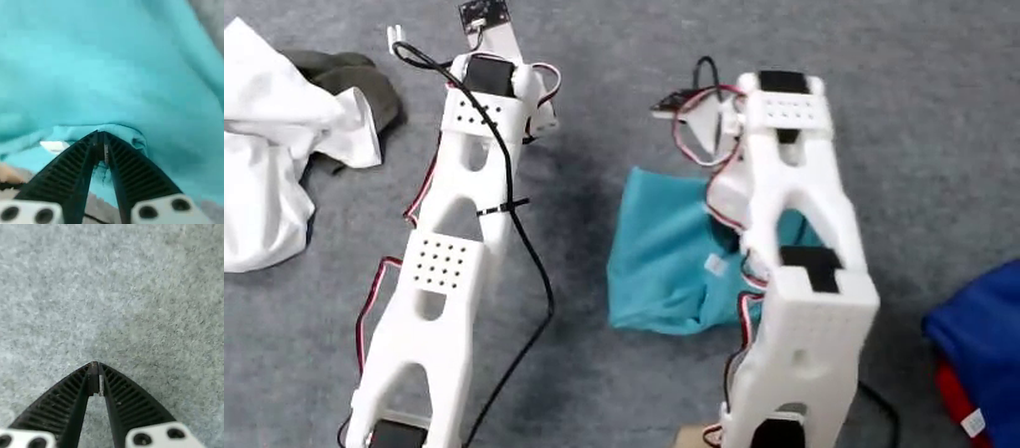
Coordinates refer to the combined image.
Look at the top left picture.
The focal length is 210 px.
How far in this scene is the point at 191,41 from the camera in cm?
9.2

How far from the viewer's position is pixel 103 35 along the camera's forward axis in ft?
0.333

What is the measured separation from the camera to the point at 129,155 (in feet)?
0.347

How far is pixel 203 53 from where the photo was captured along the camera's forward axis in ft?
0.304

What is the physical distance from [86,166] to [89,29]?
6.7 cm

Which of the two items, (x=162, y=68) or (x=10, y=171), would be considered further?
(x=10, y=171)

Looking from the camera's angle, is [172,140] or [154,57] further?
[172,140]

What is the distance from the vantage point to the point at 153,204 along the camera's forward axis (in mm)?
76

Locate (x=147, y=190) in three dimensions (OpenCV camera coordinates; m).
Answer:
(0.014, 0.032, 0.086)

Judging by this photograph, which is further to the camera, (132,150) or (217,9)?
(132,150)

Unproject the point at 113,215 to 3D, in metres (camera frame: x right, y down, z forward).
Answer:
(0.001, 0.109, 0.225)

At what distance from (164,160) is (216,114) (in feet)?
0.149

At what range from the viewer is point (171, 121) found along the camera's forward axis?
11.7cm

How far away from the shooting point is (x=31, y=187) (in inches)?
3.45

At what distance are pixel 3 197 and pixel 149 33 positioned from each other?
0.732ft

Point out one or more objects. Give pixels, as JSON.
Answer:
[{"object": "teal shirt", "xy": [123, 70]}]

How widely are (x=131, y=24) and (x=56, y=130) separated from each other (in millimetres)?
89

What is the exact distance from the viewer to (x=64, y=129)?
0.481 feet
